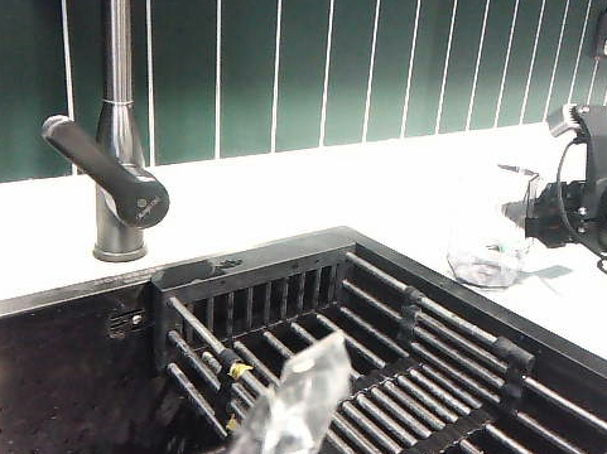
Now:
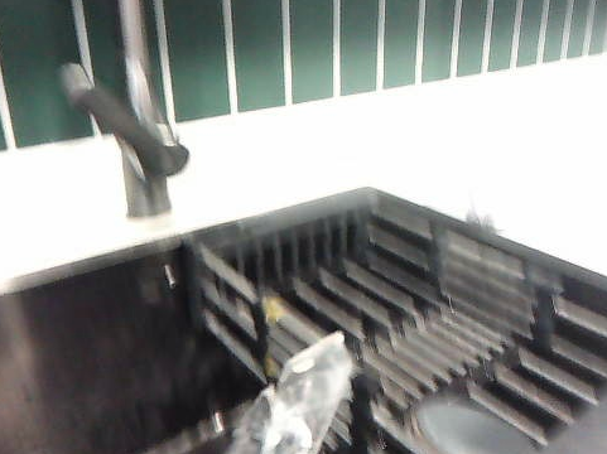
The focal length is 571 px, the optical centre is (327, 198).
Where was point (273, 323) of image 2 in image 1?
[236, 375]
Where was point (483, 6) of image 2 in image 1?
[470, 61]
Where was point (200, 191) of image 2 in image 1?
[174, 223]
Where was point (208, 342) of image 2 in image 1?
[170, 384]
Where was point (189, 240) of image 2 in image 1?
[158, 275]
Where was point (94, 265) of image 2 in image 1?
[57, 302]
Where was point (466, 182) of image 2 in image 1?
[443, 232]
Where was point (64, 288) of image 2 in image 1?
[24, 325]
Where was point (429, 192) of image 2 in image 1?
[406, 241]
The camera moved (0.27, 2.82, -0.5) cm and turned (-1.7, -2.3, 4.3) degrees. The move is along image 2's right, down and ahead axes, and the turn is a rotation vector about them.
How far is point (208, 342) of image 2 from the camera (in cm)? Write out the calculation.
In image 1: (170, 384)
Lens distortion: small
Corrected for the turn = (170, 384) rotated by (1.7, 2.3, -4.3) degrees = (209, 374)
Disparity in y = 374 - 342 = 32 px
Pixels from centre = 374 - 198 = 176 px
Depth = (focal length · move down - pixels from centre · move ahead) / disparity = (571 · 2.82 - 176 · (-0.5)) / 32 = (1610.22 - (-88)) / 32 = 1698.22 / 32 = 53.1 cm
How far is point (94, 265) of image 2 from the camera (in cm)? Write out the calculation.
In image 1: (57, 302)
Lens distortion: small
Corrected for the turn = (57, 302) rotated by (1.7, 2.3, -4.3) degrees = (94, 302)
Disparity in y = 302 - 265 = 37 px
Pixels from centre = 302 - 198 = 104 px
Depth = (focal length · move down - pixels from centre · move ahead) / disparity = (571 · 2.82 - 104 · (-0.5)) / 37 = (1610.22 - (-52)) / 37 = 1662.22 / 37 = 44.9 cm
